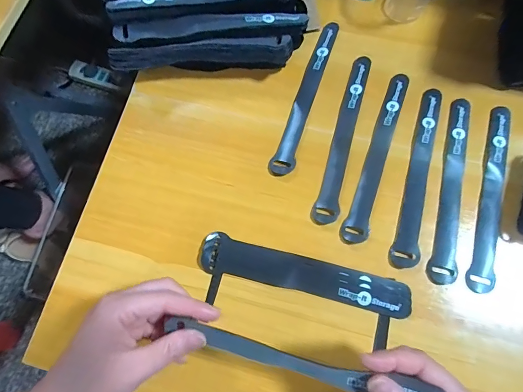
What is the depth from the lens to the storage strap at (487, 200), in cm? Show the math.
Edges: (496, 107), (479, 293)
Real size across the line of sight ≈ 19.6 cm
Size in pixels = √((496 − 479)² + (293 − 107)²) = 187 px
Focal length ≈ 340 px
Depth = focal length × real size / size in pixels = 340 × 19.6 / 187 = 35.6 cm
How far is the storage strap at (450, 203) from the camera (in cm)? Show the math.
Edges: (455, 100), (441, 285)
Real size across the line of sight ≈ 18.9 cm
Size in pixels = √((455 − 441)² + (285 − 100)²) = 186 px
Depth = focal length × real size / size in pixels = 340 × 18.9 / 186 = 34.5 cm
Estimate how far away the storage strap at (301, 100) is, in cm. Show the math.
Edges: (336, 23), (277, 176)
Real size across the line of sight ≈ 18.6 cm
Size in pixels = √((336 − 277)² + (176 − 23)²) = 164 px
Depth = focal length × real size / size in pixels = 340 × 18.6 / 164 = 38.6 cm
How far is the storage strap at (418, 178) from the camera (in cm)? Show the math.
Edges: (426, 91), (402, 268)
Real size across the line of sight ≈ 18.9 cm
Size in pixels = √((426 − 402)² + (268 − 91)²) = 179 px
Depth = focal length × real size / size in pixels = 340 × 18.9 / 179 = 35.9 cm
